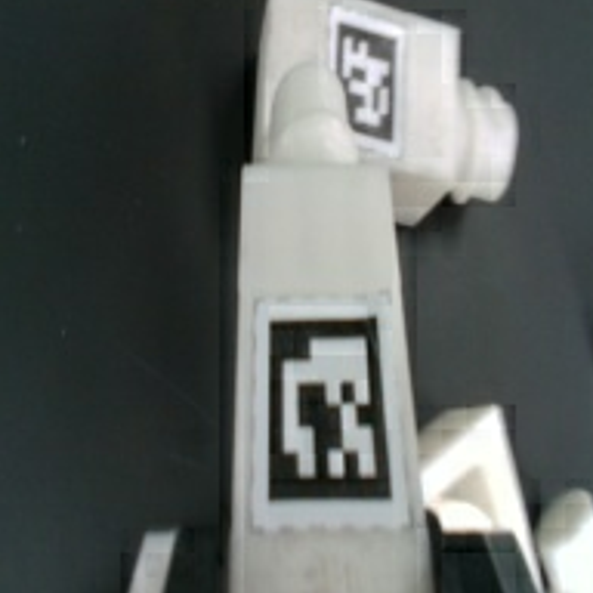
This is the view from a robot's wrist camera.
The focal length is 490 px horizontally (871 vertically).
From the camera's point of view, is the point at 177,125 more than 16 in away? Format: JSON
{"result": false}

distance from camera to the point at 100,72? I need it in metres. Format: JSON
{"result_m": 0.164}

